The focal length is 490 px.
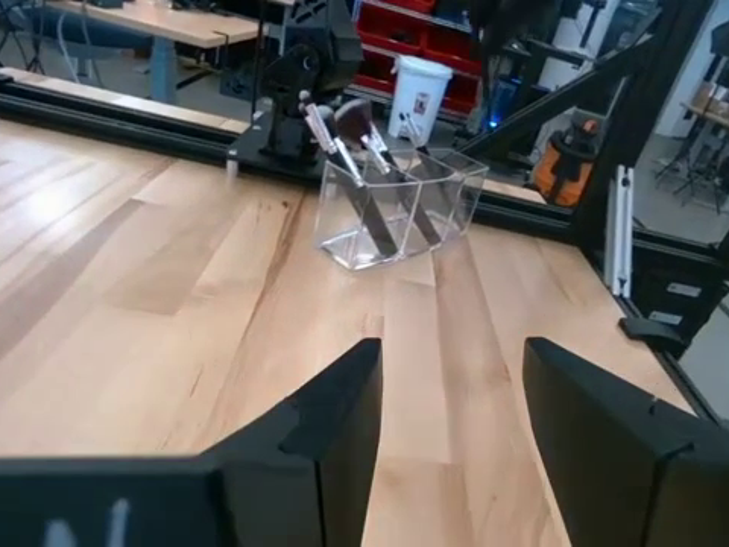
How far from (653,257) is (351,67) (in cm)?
42.7

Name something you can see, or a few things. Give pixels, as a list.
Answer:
- clear organiser [397, 205]

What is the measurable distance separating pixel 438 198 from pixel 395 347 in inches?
6.12

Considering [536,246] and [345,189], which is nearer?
[345,189]

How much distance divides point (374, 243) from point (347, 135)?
0.09 metres

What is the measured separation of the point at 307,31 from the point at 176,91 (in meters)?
1.79

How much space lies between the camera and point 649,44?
0.47 metres

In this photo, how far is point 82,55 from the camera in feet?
6.54

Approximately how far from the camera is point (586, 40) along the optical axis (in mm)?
3350

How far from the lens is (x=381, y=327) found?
0.36m

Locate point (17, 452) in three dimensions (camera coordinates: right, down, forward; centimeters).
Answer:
(-15.2, 7.9, 22.9)

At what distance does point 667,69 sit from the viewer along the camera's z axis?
0.47 m

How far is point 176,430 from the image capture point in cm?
25.3

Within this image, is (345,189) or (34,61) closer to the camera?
(345,189)

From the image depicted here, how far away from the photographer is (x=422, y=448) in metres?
0.27

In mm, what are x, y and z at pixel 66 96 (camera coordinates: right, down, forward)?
(-336, -201, 591)

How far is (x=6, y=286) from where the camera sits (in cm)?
32.2

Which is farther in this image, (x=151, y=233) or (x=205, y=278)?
(x=151, y=233)
